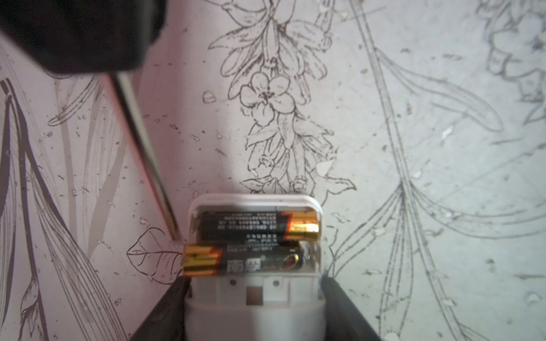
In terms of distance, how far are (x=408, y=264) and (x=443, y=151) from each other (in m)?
0.041

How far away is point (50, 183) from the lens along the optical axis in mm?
129

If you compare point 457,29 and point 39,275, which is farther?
point 39,275

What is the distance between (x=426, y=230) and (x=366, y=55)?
0.064m

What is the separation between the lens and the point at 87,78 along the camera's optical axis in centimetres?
11.3

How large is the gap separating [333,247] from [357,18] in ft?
0.272

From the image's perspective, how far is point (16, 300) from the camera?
151 mm

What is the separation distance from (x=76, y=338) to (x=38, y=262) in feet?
0.175

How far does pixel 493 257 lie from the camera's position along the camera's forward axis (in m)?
0.086

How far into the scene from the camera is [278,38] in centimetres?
9.0

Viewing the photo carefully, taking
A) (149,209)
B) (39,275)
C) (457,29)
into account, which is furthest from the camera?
(39,275)

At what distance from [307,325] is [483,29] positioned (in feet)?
0.356

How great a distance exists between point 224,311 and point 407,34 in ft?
0.361

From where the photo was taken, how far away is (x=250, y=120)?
0.318 feet

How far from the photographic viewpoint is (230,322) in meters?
0.078

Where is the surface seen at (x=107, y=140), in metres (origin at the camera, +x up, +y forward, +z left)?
(0.015, 0.115, 0.090)

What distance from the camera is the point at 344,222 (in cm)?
9.5

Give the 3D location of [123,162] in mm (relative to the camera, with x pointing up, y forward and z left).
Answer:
(4, 115, 80)

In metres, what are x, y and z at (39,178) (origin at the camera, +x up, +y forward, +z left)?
(-0.005, 0.131, 0.146)

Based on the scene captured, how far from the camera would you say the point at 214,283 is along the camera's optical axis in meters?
0.081

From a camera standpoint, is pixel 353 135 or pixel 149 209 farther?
pixel 149 209

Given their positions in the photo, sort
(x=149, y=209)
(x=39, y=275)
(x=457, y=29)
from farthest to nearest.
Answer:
(x=39, y=275) > (x=149, y=209) > (x=457, y=29)
